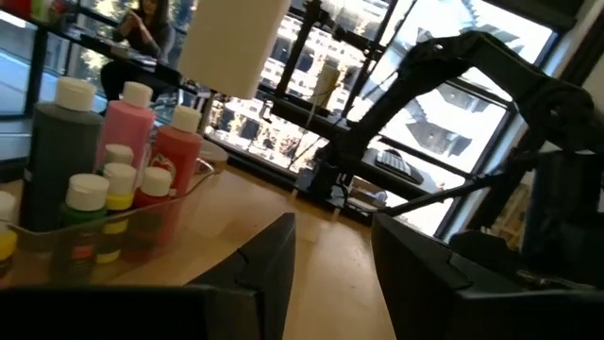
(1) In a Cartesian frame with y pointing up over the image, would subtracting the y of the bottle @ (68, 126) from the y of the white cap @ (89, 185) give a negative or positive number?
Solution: Negative.
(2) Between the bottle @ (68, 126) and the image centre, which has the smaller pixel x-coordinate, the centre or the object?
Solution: The object.
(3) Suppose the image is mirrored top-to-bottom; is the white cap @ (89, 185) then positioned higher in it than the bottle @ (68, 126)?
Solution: Yes.
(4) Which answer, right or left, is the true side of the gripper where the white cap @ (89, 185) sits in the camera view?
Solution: Left.
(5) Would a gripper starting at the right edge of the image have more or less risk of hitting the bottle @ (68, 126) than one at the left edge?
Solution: Less.
